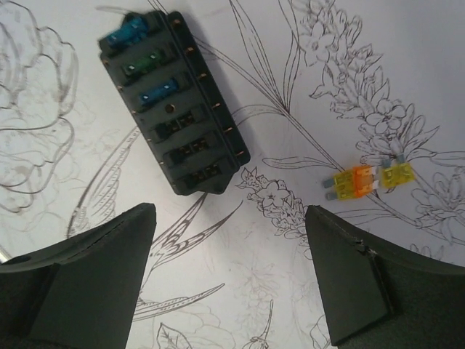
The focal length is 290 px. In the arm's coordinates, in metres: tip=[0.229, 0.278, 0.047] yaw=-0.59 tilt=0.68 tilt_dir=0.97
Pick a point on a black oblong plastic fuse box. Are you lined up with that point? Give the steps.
Black oblong plastic fuse box: at (154, 62)
Where the gripper would land if lowered straight down: (225, 192)
Error right in the image ≈ -0.035 m
Error up in the image ≈ 0.075 m
Image right, in the arm's axes = (cos(yaw), sin(yaw)) = (cos(-0.59), sin(-0.59)) = (0.831, -0.556)
Image up, in the arm's axes = (-sin(yaw), cos(yaw)) = (0.556, 0.831)
Move = error right × image right + error up × image up = -0.035 × (0.831, -0.556) + 0.075 × (0.556, 0.831) = (0.013, 0.082) m
Goal = tip + move = (0.229, 0.278) + (0.013, 0.082) = (0.242, 0.360) m
Distance to move = √(0.013² + 0.082²) = 0.083 m
Lined up (within 0.02 m)? 0.083 ≥ 0.02, so no
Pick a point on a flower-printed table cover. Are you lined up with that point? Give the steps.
Flower-printed table cover: at (333, 86)
Where the gripper would land if lowered straight down: (225, 192)
Error right in the image ≈ 0.064 m
Error up in the image ≈ 0.066 m
Image right, in the arm's axes = (cos(yaw), sin(yaw)) = (cos(-0.59), sin(-0.59)) = (0.831, -0.556)
Image up, in the arm's axes = (-sin(yaw), cos(yaw)) = (0.556, 0.831)
Move = error right × image right + error up × image up = 0.064 × (0.831, -0.556) + 0.066 × (0.556, 0.831) = (0.090, 0.019) m
Goal = tip + move = (0.229, 0.278) + (0.090, 0.019) = (0.319, 0.297) m
Distance to move = √(0.090² + 0.019²) = 0.092 m
Lined up (within 0.02 m)? 0.092 ≥ 0.02, so no
